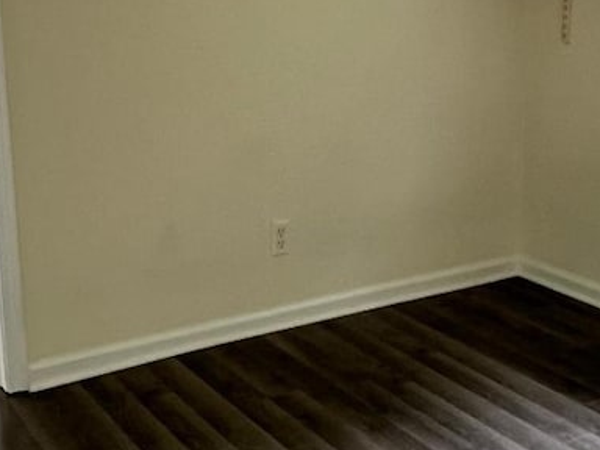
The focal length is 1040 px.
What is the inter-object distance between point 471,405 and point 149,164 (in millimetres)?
1233

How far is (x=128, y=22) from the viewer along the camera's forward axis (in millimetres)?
3149

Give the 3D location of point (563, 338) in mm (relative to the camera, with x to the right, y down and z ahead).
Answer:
(908, 391, 3566)

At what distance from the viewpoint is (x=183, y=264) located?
11.3 feet

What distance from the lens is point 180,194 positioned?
3362 mm

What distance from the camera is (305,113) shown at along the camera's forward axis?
3542 mm

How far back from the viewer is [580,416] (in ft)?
9.85

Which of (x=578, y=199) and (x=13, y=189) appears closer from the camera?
(x=13, y=189)

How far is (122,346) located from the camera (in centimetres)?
337

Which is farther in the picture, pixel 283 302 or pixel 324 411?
pixel 283 302

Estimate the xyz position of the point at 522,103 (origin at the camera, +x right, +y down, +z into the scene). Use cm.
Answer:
(87, -47, 402)

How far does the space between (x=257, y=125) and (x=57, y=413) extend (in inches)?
43.5

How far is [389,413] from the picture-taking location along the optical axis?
303 cm

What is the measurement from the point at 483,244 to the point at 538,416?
1184mm

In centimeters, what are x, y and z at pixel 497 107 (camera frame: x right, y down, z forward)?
(76, -45, 397)

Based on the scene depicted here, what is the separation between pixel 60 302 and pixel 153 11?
93 cm

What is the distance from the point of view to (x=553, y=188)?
3.96 meters

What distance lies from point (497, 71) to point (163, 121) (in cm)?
137

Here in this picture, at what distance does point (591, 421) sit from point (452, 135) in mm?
1308

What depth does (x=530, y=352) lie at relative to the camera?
346cm
